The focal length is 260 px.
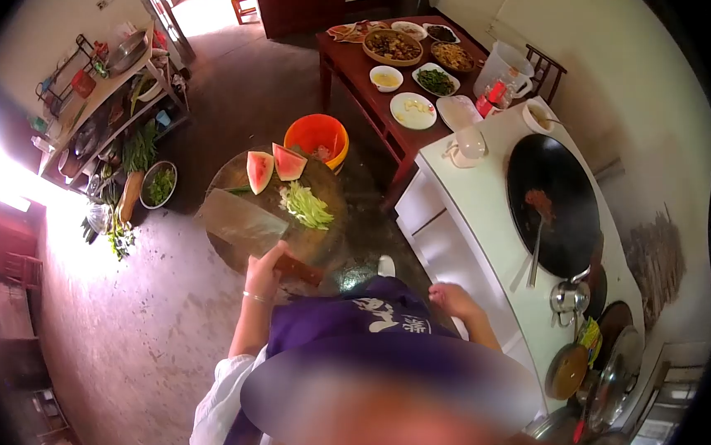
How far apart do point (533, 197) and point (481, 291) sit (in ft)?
1.496

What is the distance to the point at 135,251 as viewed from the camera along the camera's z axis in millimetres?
1346

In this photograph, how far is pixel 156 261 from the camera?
4.370ft

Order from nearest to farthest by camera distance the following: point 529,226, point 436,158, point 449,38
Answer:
point 436,158 → point 529,226 → point 449,38

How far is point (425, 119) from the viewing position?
2.829ft

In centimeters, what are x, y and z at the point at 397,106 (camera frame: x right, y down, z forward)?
(16.2, -43.4, 87.8)

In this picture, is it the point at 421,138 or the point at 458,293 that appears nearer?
the point at 458,293

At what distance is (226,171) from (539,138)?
111.9 cm

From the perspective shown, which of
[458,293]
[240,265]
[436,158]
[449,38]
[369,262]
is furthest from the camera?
[369,262]

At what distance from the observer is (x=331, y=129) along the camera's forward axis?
1163 mm

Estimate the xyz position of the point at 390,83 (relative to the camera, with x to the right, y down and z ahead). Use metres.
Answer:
(0.140, -0.527, 0.862)

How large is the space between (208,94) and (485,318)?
210.5 centimetres

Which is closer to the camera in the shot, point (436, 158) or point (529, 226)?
point (436, 158)

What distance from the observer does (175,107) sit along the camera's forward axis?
1349mm

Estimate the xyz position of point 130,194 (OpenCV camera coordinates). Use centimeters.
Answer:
(-161.9, -21.7, 130.1)

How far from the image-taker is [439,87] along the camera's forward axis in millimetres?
910

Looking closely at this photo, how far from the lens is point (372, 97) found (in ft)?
2.977

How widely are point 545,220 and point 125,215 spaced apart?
252.3 centimetres

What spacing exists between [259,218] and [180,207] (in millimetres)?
1373

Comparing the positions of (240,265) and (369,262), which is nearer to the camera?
(240,265)

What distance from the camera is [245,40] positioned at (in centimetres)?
182.2

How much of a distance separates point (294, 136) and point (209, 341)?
1.316m

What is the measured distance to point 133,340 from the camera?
3.911ft
